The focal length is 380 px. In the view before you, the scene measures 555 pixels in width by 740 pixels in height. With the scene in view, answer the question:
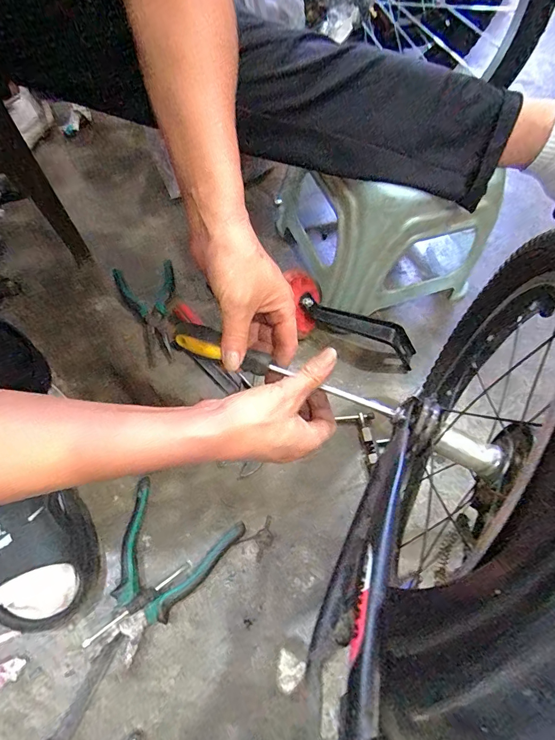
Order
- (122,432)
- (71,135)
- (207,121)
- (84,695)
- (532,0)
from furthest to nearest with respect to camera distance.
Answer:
(71,135) → (532,0) → (84,695) → (207,121) → (122,432)

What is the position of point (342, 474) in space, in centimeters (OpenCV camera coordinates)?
(8.7, 14.0, 50.7)

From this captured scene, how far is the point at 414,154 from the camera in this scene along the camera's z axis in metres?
0.448

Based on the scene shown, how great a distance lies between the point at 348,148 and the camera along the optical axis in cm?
46.9

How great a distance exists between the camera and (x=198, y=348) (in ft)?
1.197

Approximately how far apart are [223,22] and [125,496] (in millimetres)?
492

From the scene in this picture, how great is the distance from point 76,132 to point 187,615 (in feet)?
2.895

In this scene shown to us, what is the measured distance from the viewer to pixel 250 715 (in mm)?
388

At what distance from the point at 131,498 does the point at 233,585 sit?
162mm

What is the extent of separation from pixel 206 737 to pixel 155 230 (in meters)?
0.701

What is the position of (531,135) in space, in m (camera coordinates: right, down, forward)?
(0.305, -0.281, 0.453)

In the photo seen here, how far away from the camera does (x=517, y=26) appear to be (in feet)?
1.568

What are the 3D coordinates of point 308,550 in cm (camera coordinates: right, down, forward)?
(3.8, 22.1, 46.1)

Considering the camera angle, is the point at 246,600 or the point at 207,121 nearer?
the point at 207,121

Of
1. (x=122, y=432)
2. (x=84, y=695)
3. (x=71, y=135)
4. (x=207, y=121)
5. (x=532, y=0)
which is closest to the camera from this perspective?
(x=122, y=432)

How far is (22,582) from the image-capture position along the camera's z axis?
0.384 m

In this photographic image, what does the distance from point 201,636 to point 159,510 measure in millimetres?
146

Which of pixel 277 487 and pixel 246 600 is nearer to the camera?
pixel 246 600

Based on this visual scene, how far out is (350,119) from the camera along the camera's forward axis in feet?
1.489

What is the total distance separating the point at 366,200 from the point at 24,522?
52.8 centimetres

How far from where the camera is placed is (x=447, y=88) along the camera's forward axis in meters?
0.434

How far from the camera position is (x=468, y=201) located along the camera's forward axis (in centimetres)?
45.8

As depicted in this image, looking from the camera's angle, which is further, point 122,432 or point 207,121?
point 207,121
